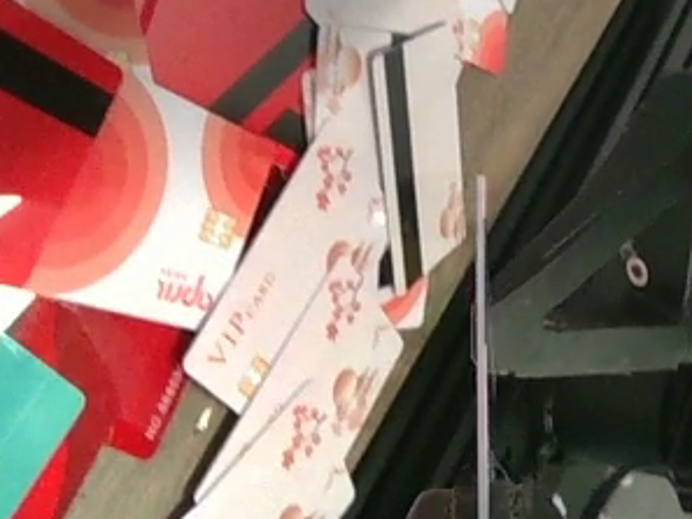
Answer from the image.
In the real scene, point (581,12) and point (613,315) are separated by 28.3 cm, point to point.
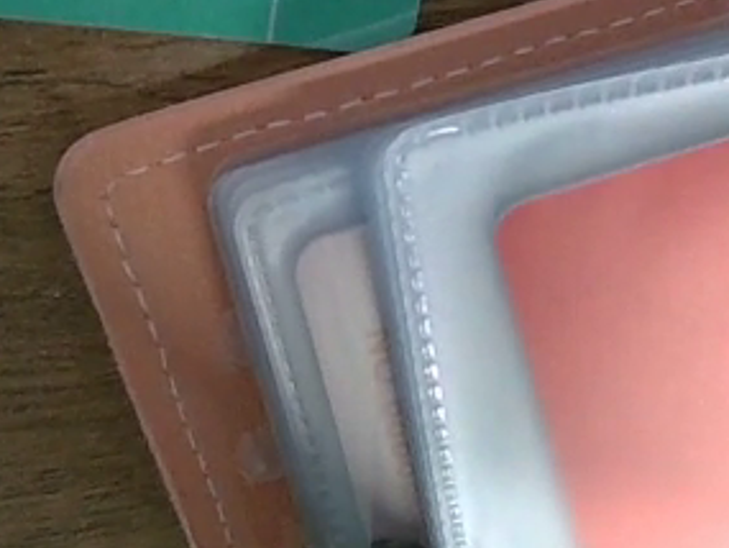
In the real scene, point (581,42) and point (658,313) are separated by 2.5 cm, point to point.
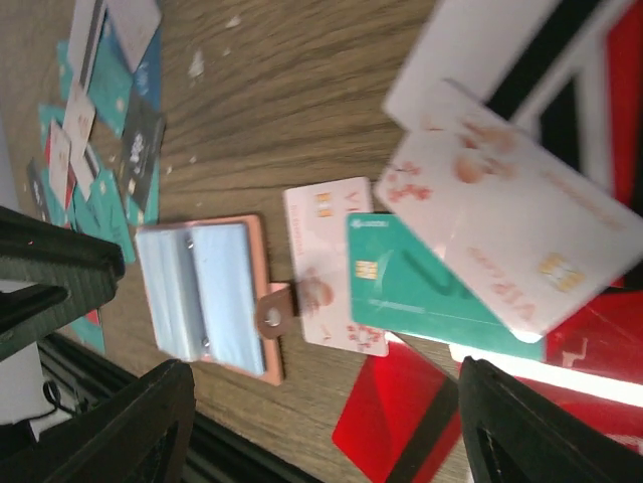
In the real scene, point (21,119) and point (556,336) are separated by 62.4 cm, point to point.
